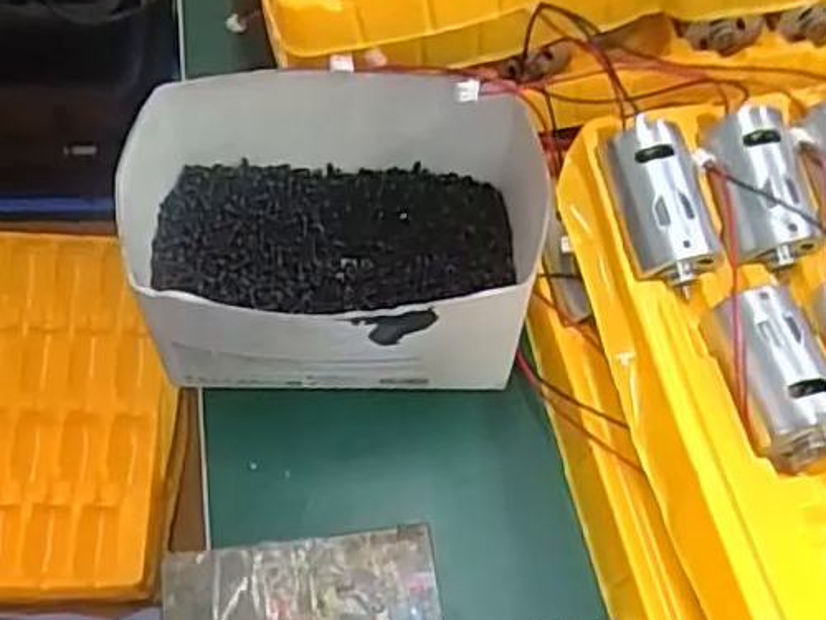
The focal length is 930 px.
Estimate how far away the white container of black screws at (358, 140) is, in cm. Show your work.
Edge pixels: (115, 219), (552, 219)
Physical span ~ 17.2 cm
Span in pixels = 552 - 115 = 437 px
Distance from the camera = focal length * physical span / span in pixels = 930 * 17.2 / 437 = 36.6 cm
